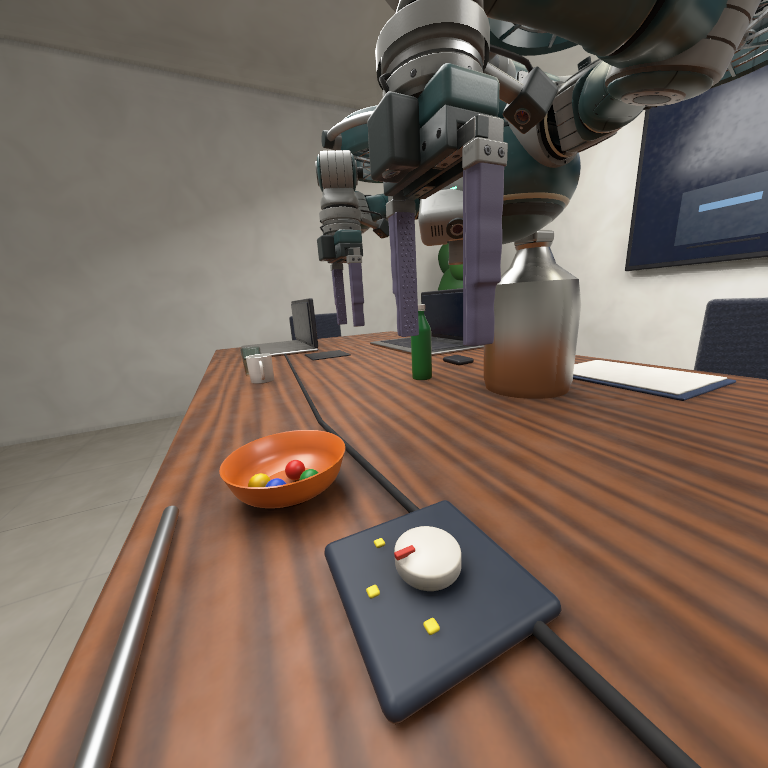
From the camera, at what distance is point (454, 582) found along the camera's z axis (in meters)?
0.270

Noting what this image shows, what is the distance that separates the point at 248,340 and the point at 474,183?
3521mm

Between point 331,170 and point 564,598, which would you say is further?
point 331,170

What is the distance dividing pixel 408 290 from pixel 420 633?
10.53 inches

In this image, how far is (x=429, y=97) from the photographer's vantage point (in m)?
0.174

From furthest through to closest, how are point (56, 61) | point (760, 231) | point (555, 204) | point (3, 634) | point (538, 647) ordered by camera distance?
point (56, 61) > point (760, 231) > point (3, 634) > point (555, 204) > point (538, 647)

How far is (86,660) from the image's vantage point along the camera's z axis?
0.244m

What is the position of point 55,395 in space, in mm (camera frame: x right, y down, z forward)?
(-2915, 102, 2764)

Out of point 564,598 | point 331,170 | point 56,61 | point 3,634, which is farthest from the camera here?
point 56,61

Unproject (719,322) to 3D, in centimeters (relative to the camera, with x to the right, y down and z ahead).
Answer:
(145.5, -26.7, 135.1)

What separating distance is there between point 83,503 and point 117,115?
3038mm

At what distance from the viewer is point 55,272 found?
2603mm

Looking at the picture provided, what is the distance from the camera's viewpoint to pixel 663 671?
0.214 meters

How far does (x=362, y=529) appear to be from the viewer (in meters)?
0.366

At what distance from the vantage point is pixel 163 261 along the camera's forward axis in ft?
9.484

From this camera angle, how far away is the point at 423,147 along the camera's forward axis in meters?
0.187

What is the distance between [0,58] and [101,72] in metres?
0.586

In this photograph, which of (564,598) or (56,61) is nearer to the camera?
(564,598)

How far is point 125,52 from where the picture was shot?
95.51 inches

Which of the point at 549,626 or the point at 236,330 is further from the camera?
the point at 236,330

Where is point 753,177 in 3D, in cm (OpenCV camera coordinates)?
(245.2, -137.0, 206.7)

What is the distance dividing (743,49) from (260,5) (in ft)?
9.694

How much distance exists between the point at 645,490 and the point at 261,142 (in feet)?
12.844
